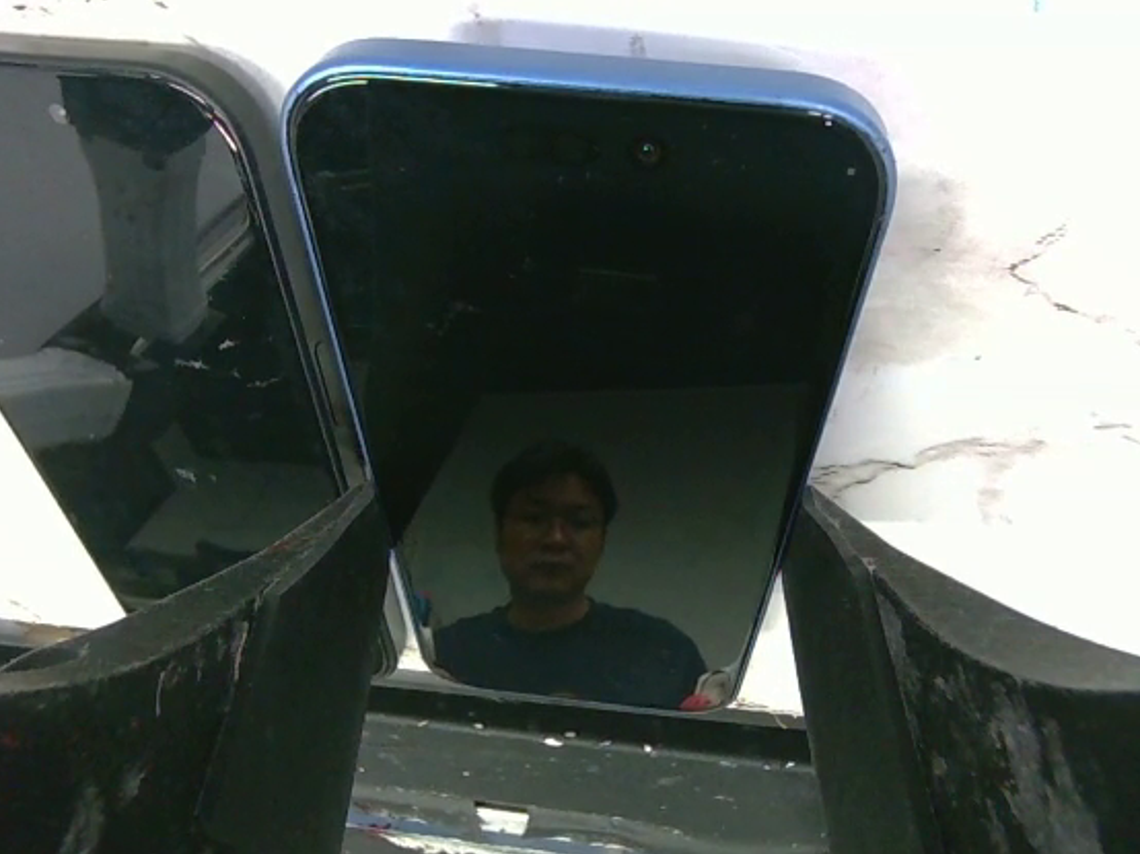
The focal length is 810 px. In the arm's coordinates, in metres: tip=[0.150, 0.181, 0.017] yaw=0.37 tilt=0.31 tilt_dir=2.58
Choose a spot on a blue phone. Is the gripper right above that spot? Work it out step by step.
Blue phone: pixel (601, 260)
Going straight down, the gripper lands at: (589, 504)
Gap right in the picture ≈ 0.005 m
Gap up in the picture ≈ 0.055 m
Picture right, in the arm's axes = (cos(yaw), sin(yaw)) = (cos(0.37), sin(0.37)) = (0.932, 0.362)
Picture up, in the arm's axes = (-sin(yaw), cos(yaw)) = (-0.362, 0.932)
Move = gap right × picture right + gap up × picture up = 0.005 × (0.932, 0.362) + 0.055 × (-0.362, 0.932) = (-0.015, 0.053) m
Target = tip + move = (0.150, 0.181) + (-0.015, 0.053) = (0.135, 0.234) m
Distance to move = √((-0.015)² + 0.053²) = 0.055 m
Lined up (within 0.02 m)? 0.055 ≥ 0.02, so no
